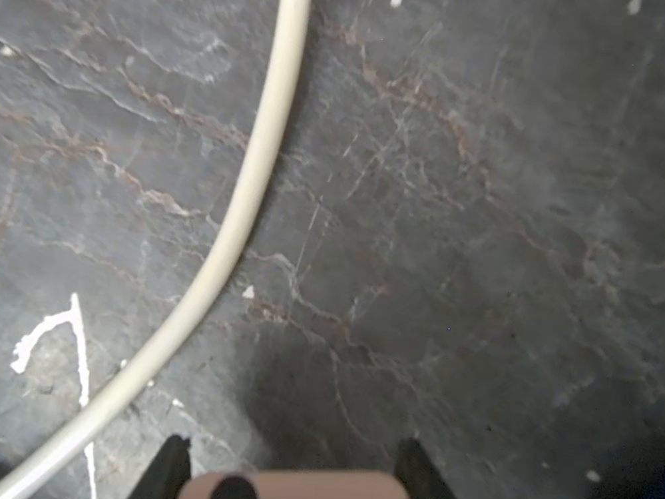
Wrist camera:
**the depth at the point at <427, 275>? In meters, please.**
Roughly 0.115 meters.

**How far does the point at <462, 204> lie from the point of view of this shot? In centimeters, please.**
It's about 11.4 centimeters away.

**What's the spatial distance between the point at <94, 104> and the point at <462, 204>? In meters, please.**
That's roughly 0.097 meters.

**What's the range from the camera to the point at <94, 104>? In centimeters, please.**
10.9 centimeters from the camera.

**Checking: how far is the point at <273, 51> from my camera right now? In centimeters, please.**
It's about 10.6 centimeters away.

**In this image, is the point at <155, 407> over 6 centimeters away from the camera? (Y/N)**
Y

